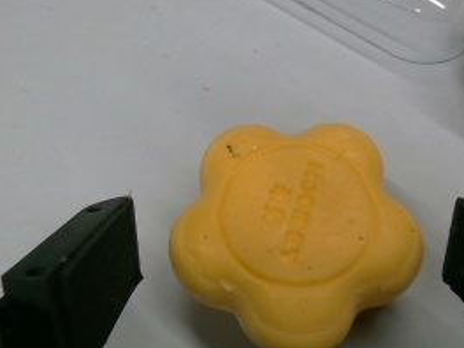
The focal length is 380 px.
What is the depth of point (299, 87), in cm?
15.2
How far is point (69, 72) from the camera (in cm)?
15.8
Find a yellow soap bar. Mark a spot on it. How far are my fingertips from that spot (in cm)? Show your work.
Where the fingertips would meet: pixel (287, 231), depth ≈ 11.2 cm
Yellow soap bar: pixel (296, 241), depth ≈ 9.1 cm
Ahead = object depth − fingertip depth = 9.1 − 11.2 = -2.1 cm
Right of the fingertips ≈ 0.0 cm
Down from the fingertips ≈ 0.1 cm
Total distance = √(ahead² + right² + down²) = √((-2.1)² + 0.0² + 0.1²) = 2.1 cm
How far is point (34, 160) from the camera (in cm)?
14.2
